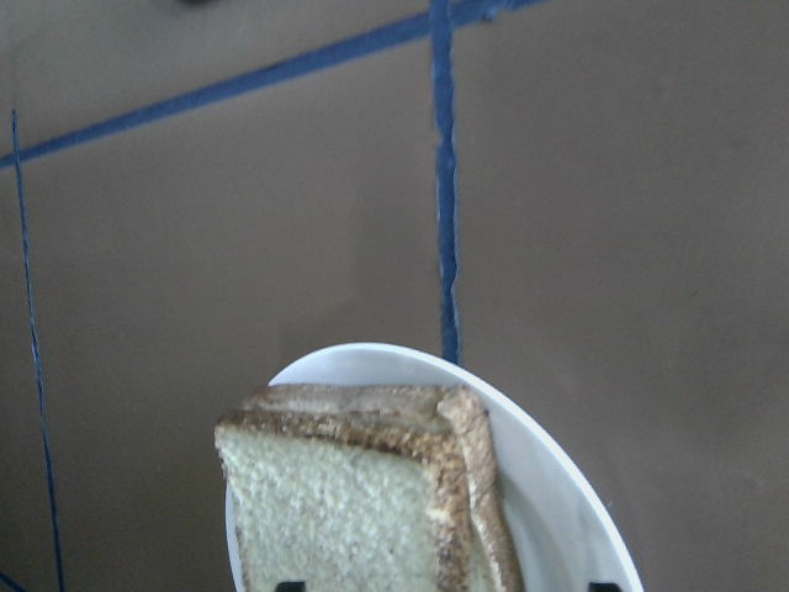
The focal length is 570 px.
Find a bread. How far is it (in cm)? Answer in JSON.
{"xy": [363, 487], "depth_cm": 19.0}
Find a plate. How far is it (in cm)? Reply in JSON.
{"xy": [571, 548], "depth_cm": 19.0}
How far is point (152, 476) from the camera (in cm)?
38.7
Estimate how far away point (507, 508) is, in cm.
20.8
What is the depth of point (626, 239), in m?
0.19
